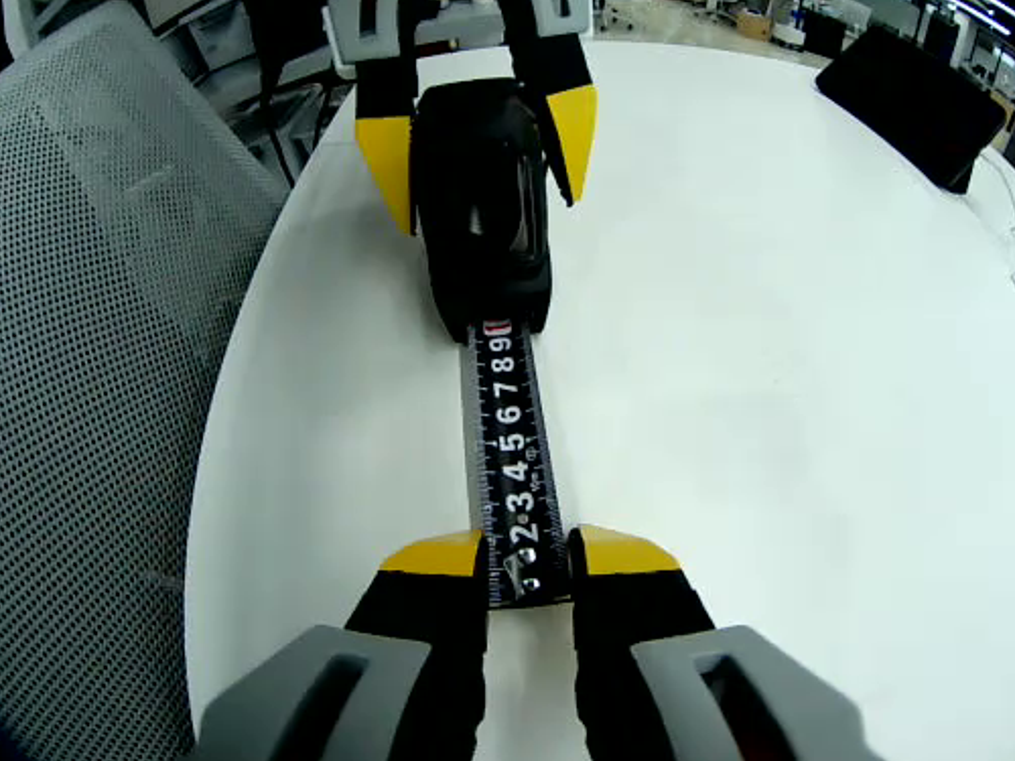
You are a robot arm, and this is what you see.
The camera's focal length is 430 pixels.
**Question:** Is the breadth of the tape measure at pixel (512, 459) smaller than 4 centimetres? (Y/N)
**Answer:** Y

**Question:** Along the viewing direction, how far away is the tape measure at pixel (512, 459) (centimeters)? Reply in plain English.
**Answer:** 12.9 centimetres from the camera.

